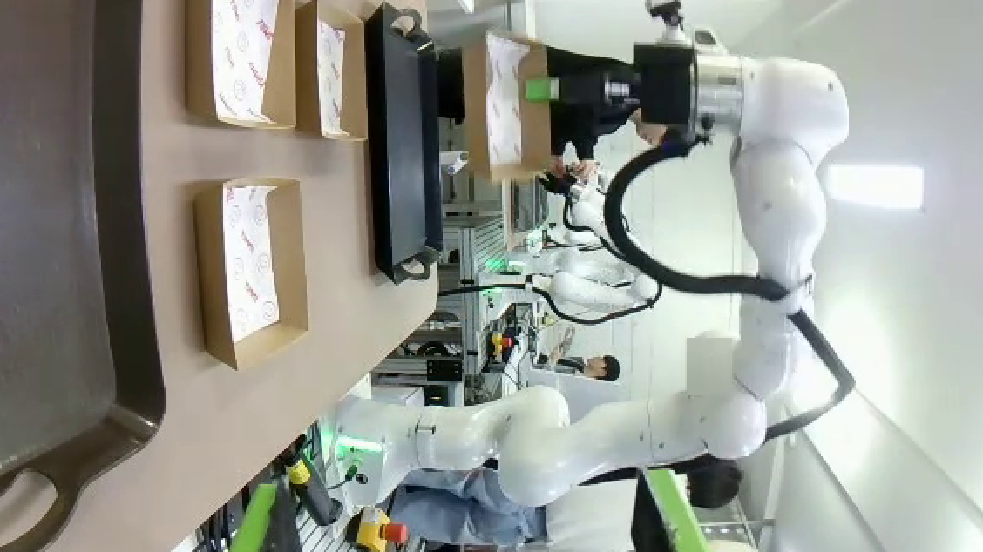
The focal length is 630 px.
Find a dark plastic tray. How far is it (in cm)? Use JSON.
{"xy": [386, 65], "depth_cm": 85.5}
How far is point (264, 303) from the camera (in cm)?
54.9
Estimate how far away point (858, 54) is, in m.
2.90
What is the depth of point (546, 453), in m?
0.95
